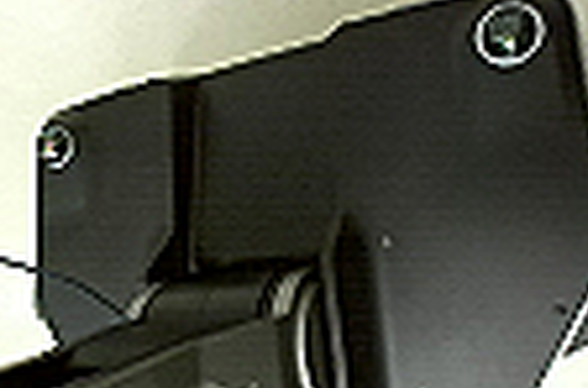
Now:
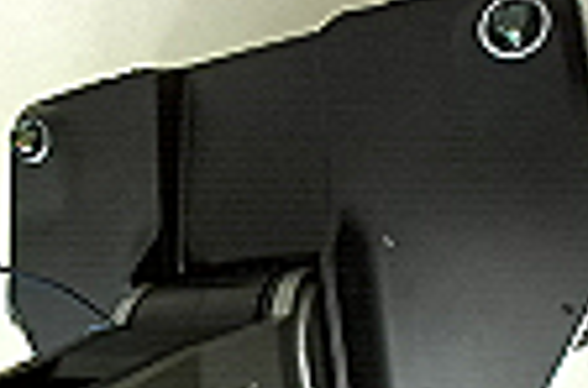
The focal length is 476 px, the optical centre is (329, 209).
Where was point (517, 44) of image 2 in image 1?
[512, 52]
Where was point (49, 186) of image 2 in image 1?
[72, 190]
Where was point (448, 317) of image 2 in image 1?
[445, 317]
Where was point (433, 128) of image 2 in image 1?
[430, 133]
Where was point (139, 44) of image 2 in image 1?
[158, 52]
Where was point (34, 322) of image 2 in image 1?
[59, 317]
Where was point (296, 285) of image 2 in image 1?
[296, 285]
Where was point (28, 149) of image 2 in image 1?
[54, 154]
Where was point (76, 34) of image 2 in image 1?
[99, 43]
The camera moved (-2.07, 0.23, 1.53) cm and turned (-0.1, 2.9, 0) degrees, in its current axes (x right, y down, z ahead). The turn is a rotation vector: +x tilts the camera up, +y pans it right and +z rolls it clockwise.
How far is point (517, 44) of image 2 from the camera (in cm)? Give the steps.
Match in image 1: (512, 52)
Lens distortion: small
With the camera's turn undone = (512, 52) rotated by (0.1, -2.9, 0) degrees = (485, 54)
Disparity in x = 485 − 517 = -32 px
Pixels from centre = 485 − 329 = 156 px
Depth = (focal length × move right − pixels from centre × move ahead) ÷ disparity = (476 × (-2.07) − 156 × 1.53) ÷ (-32) = (-985.32 − 238.68) ÷ (-32) = -1224 ÷ (-32) = 38.2 cm
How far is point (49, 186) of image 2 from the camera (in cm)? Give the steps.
Match in image 1: (72, 190)
Lens distortion: small
With the camera's turn undone = (72, 190) rotated by (0.1, -2.9, 0) degrees = (40, 189)
Disparity in x = 40 − 49 = -9 px, too small to triangulate
Depth by eye ≈ 55.3 cm
